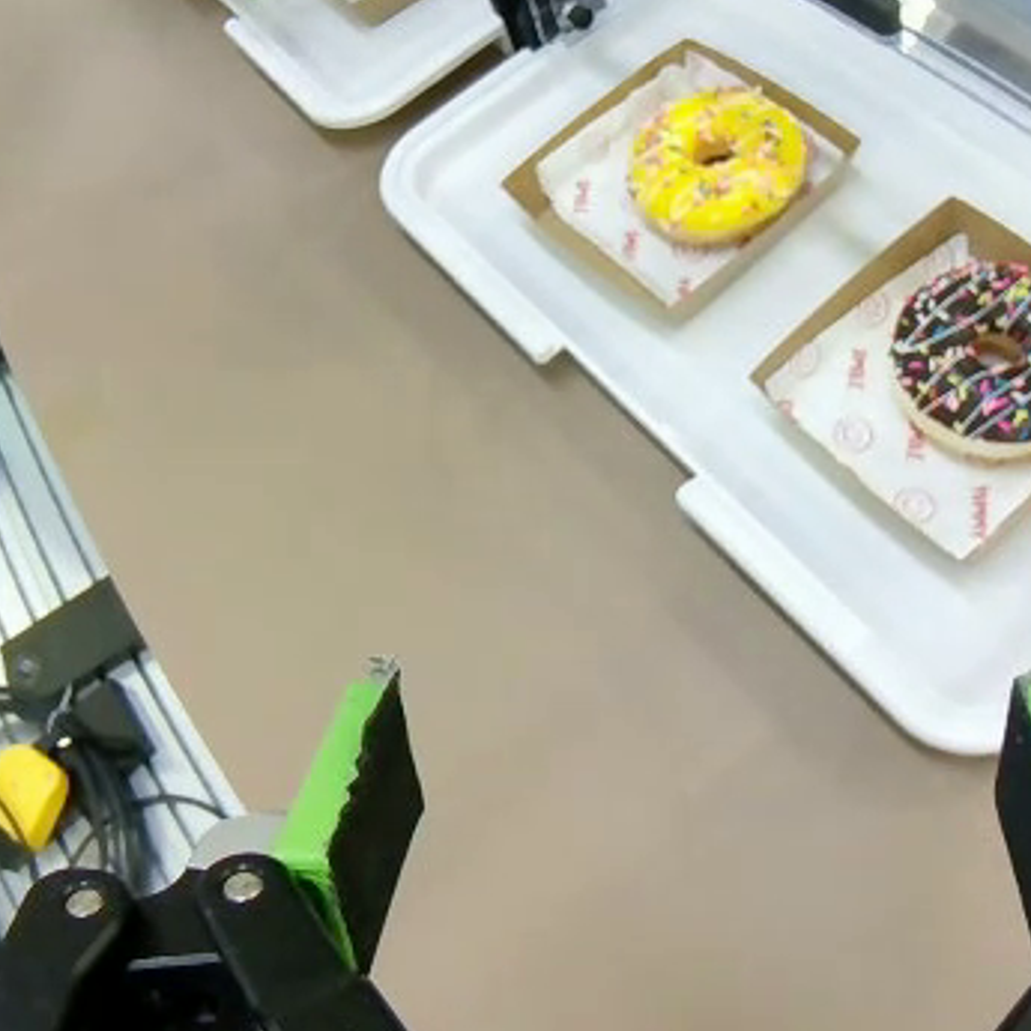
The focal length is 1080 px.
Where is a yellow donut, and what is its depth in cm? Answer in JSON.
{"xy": [721, 159], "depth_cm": 55.2}
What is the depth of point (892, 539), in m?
0.458
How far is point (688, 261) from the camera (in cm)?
54.8
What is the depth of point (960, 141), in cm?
55.8
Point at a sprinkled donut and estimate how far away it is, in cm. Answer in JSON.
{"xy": [993, 354], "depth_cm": 45.7}
